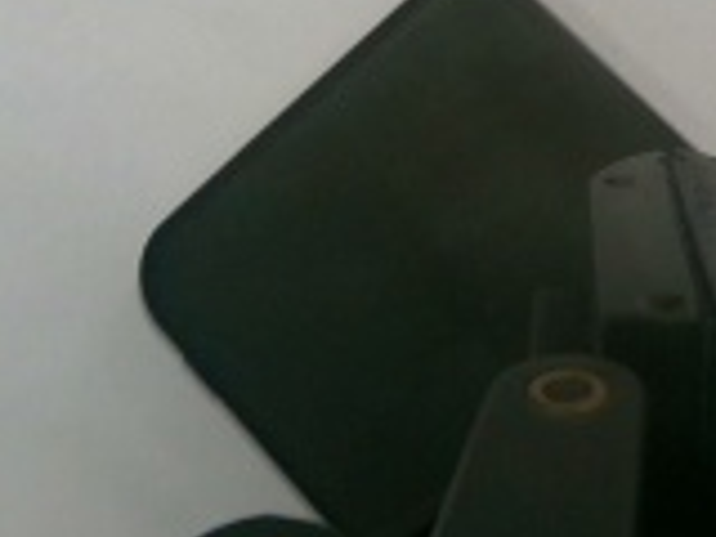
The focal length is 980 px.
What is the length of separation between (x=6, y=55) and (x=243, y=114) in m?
0.04

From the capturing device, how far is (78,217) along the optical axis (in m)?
0.17

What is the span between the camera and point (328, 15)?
0.548ft

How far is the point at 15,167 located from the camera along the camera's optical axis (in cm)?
17.8

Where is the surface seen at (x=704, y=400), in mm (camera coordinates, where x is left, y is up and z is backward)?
(-27, -11, -73)

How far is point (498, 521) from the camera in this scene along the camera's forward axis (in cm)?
5.9

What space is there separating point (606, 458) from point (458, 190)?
0.09m

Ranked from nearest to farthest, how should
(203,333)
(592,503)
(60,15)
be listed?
1. (592,503)
2. (203,333)
3. (60,15)

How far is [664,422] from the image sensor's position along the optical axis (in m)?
0.07

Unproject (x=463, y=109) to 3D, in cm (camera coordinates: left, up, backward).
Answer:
(-1.6, 2.4, -14.8)

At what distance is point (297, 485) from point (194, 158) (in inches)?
2.20

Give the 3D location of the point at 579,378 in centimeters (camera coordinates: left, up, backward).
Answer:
(-1.7, -0.8, -7.2)

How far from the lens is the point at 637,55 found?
5.95 inches

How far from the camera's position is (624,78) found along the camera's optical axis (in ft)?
0.50

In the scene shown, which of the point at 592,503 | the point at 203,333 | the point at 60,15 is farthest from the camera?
the point at 60,15

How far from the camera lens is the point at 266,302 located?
15.3 centimetres

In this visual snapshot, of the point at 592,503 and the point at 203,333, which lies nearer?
the point at 592,503

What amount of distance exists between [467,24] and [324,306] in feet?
0.16

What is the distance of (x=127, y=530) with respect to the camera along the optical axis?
16.2cm

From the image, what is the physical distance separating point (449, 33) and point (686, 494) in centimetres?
9.5

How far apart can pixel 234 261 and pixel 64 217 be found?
36 mm

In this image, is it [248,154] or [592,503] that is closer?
[592,503]
